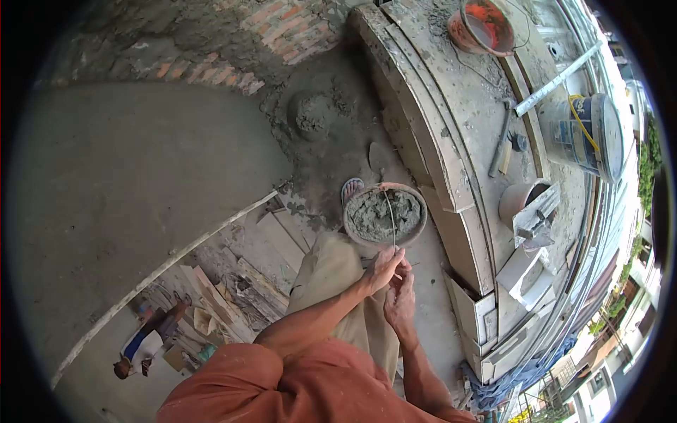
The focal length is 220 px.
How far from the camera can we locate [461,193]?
644mm

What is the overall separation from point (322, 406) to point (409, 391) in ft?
1.010

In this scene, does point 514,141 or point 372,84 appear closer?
point 514,141

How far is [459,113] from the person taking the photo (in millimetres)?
552

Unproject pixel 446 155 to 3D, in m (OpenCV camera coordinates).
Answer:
(0.350, -0.202, 0.613)

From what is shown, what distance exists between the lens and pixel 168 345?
2237mm

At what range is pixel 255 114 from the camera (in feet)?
2.894

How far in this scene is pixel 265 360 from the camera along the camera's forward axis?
0.811 ft

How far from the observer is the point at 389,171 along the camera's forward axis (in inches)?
39.82

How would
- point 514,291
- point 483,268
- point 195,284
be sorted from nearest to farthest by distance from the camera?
point 514,291 → point 483,268 → point 195,284

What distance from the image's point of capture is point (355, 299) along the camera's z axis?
0.443 m

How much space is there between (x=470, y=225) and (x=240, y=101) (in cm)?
108.0

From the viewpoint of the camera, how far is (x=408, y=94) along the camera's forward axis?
1.917 ft

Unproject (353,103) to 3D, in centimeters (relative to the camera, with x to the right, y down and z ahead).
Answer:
(8.0, -54.1, 91.5)

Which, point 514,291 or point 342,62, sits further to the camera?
point 342,62

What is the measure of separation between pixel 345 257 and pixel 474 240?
501 mm

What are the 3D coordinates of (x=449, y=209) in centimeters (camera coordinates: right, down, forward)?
(40.2, -3.3, 70.5)

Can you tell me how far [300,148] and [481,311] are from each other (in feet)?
3.934

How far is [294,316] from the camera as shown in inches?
15.02

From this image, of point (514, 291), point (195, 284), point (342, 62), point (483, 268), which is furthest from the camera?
point (195, 284)

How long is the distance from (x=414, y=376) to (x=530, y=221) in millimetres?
548

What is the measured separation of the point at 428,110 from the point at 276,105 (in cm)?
73.4
